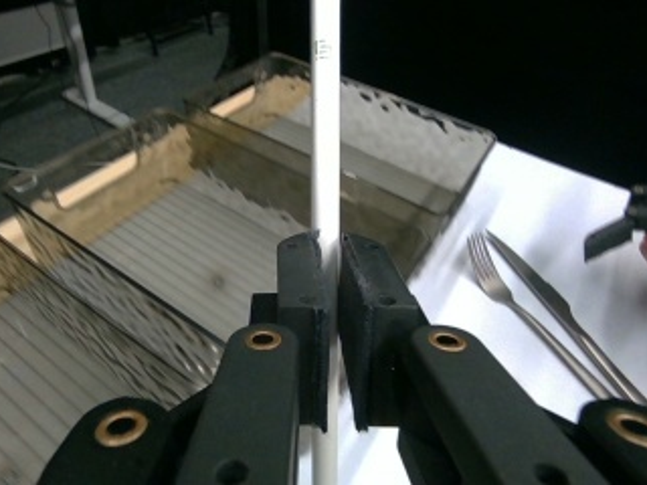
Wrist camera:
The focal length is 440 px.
Less than 90 centimetres between the lens and the spot at pixel (47,136)?
no
Is the spot at pixel (528,338) further back in the scene than the spot at pixel (191,85)?
no
What depth would a depth sensor at the camera report for the spot at pixel (251,27), in centimeters? Reply in plain English.
Approximately 139.0 centimetres.
Depth estimate for the spot at pixel (154,154), please. I need it in centimeters. Reply in plain English.
That's 38.7 centimetres.
Please tell me the depth of the spot at pixel (557,302) as seen from the camera. I need it in centimeters. Reply in plain English.
The camera is 38.8 centimetres from the spot at pixel (557,302).
How far does the camera sit from the spot at pixel (484,231), in centimeters? Reply in plain English.
Estimated at 44.1 centimetres.
